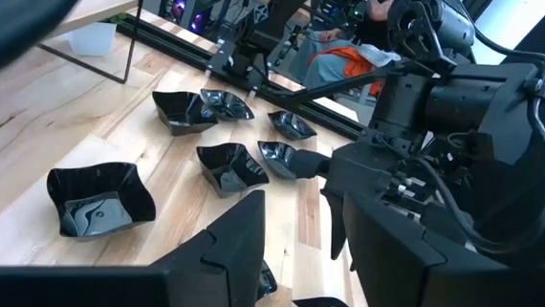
depth at point (132, 102) (inches): 20.2
point (95, 133) depth (inches): 16.9
point (121, 218) distance from lens (inches): 13.3
point (332, 241) depth value (inches): 12.5
camera proximity point (193, 73) vs point (469, 119): point (469, 119)
range point (169, 160) to point (332, 241) (inches): 10.3
sensor-to-point (169, 160) distance (inches): 17.8
